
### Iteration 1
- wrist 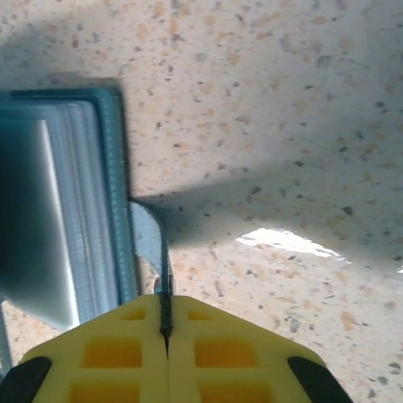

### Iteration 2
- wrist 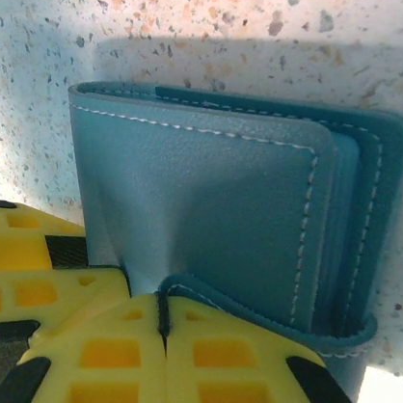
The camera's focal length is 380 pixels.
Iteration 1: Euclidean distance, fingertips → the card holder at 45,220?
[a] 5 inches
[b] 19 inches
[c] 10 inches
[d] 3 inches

[d]

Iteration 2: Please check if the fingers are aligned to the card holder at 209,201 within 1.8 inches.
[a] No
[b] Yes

[b]

